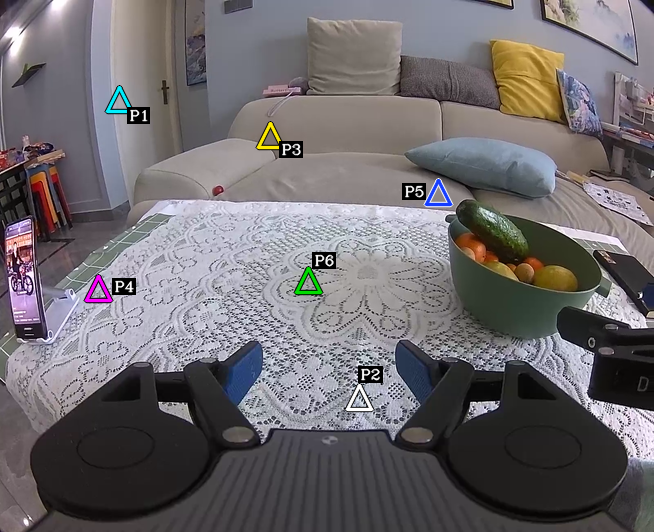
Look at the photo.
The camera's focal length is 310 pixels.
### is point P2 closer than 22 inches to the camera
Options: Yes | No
Yes

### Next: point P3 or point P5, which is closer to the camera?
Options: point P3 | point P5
point P5

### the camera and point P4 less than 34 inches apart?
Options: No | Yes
Yes

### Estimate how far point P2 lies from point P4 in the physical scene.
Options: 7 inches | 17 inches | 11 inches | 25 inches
17 inches

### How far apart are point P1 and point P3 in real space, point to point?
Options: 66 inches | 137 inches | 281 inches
66 inches

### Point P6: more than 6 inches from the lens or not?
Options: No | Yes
Yes

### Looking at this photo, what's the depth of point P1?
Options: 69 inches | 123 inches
69 inches

